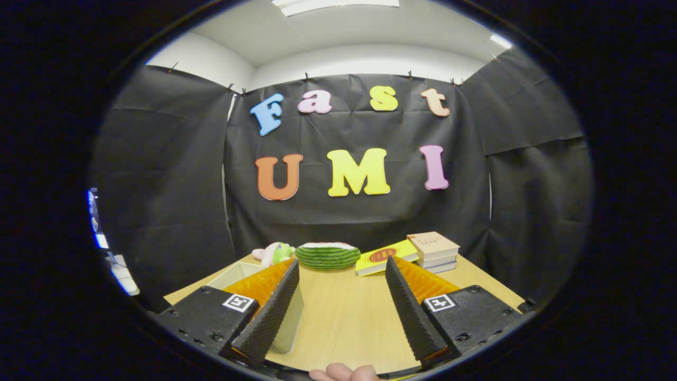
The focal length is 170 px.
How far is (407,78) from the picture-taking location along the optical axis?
88.9 cm

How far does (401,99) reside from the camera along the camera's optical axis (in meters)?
0.90

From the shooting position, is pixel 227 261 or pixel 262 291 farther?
pixel 227 261

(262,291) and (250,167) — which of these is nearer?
(262,291)

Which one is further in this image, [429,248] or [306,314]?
[429,248]

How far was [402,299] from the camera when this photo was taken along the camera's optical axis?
0.290 feet

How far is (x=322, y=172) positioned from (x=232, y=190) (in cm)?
61.9

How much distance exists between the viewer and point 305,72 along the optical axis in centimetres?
101.9

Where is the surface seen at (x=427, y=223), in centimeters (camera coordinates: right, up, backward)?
(49.2, -20.5, -89.4)

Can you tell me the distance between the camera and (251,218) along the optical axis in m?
0.94

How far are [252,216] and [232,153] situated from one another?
0.50m

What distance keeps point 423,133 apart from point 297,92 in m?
0.90

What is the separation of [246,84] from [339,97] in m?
0.95

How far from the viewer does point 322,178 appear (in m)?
0.94

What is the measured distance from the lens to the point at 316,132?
37.61 inches

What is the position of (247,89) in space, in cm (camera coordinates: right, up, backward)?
(-86.9, 108.2, -106.9)

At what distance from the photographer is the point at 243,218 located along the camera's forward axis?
967mm
